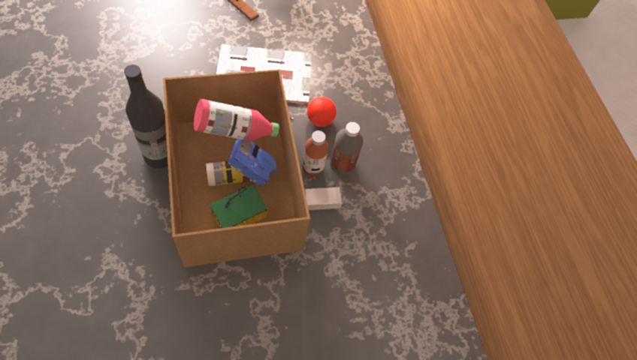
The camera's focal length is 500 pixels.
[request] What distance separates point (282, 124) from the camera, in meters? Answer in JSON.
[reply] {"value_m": 1.186}
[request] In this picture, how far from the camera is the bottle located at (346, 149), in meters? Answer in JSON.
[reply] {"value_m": 1.132}
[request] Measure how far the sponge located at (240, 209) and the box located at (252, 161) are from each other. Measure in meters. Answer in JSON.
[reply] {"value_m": 0.110}
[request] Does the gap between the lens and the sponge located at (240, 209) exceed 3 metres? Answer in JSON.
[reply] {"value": false}
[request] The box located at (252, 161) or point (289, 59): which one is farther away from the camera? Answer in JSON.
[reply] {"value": "point (289, 59)"}
